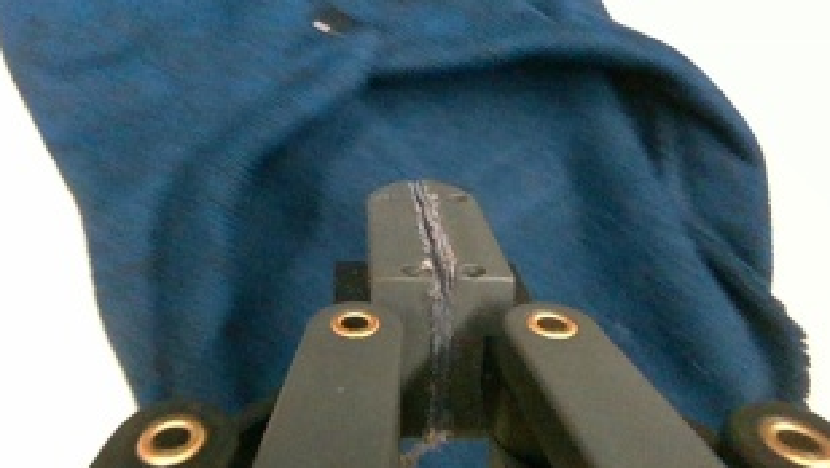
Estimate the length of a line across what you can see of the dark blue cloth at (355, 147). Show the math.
True span: about 22.5 cm
Endpoints: (49, 147), (756, 147)
Apparent span = 756 - 49 = 707 px
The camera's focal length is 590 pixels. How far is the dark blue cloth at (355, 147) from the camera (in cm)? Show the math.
Depth = focal length * true span / apparent span = 590 * 22.5 / 707 = 18.8 cm
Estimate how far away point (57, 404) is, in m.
0.154
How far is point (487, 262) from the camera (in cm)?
8.1
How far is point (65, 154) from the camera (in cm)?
17.3
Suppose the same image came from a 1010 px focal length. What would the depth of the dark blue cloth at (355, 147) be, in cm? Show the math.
Depth = focal length * true span / apparent span = 1010 * 22.5 / 707 = 32.1 cm
